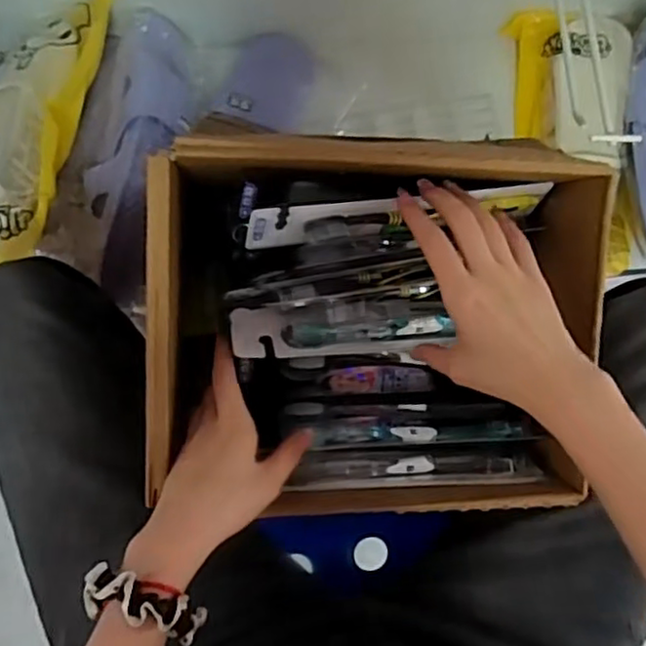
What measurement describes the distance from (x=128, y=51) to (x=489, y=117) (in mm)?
474

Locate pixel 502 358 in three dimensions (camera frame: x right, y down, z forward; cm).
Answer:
(10.5, 2.1, 38.2)

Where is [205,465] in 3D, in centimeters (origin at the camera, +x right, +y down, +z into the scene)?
(-7.2, 8.7, 39.6)

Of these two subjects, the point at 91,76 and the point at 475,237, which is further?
the point at 91,76

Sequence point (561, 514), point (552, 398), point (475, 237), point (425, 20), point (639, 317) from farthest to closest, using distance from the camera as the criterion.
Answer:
point (425, 20), point (639, 317), point (561, 514), point (475, 237), point (552, 398)

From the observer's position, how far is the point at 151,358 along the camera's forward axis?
41.0 centimetres

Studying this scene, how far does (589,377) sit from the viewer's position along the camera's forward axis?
364 millimetres

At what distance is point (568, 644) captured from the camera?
424 mm

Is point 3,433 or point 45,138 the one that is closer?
point 3,433

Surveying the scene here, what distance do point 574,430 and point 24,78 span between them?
2.236ft

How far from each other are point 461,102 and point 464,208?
51.3cm

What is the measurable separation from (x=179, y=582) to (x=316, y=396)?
17.9 cm

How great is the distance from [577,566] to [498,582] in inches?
2.17

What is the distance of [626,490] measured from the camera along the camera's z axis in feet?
1.120

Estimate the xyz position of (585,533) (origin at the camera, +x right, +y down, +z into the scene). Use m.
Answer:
(0.183, 0.146, 0.452)

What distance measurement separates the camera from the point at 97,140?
758mm

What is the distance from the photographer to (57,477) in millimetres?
442

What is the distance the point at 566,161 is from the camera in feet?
1.410

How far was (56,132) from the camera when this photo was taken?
2.237 feet

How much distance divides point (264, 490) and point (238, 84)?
608 millimetres

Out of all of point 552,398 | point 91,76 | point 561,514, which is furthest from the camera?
point 91,76

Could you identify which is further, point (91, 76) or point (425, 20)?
point (425, 20)

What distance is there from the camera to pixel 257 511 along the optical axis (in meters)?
0.396
